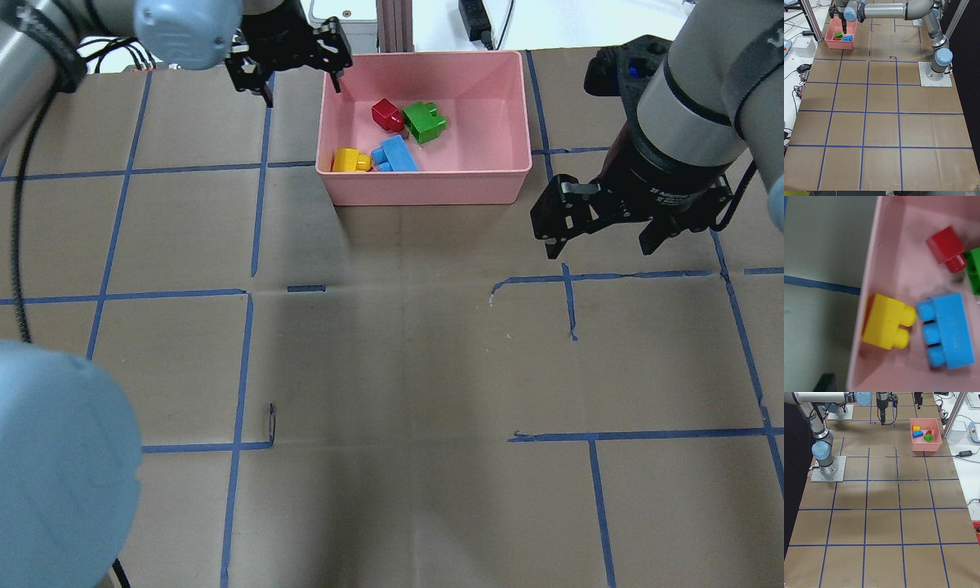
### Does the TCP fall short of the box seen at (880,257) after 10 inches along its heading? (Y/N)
N

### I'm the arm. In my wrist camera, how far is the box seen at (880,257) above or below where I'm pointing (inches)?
I'd say 3.2 inches up.

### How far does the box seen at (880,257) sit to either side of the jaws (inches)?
That's 1.2 inches to the left.

